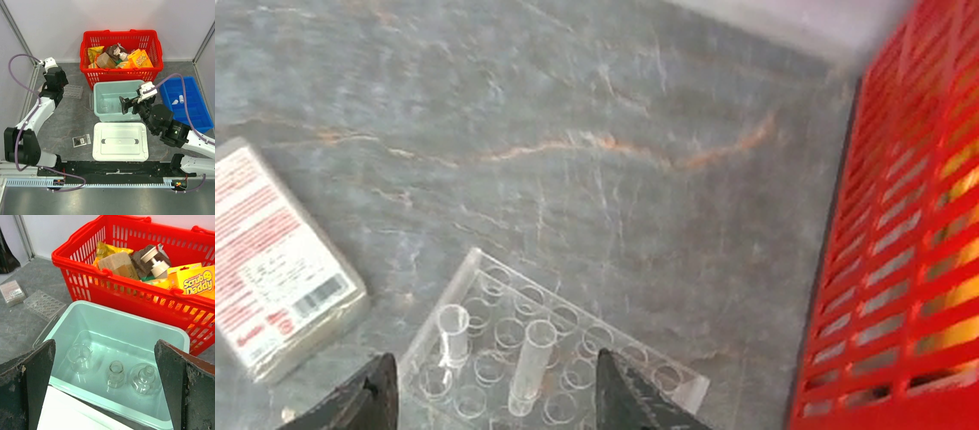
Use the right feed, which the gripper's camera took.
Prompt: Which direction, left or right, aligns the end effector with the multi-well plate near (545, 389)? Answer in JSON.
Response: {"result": "right"}

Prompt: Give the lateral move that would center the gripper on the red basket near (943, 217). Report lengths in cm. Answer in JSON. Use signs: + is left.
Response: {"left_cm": -16.8}

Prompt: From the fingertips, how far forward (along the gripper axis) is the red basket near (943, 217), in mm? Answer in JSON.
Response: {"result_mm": 101}

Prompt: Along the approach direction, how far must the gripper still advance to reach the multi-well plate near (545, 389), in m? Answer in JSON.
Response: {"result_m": 0.102}

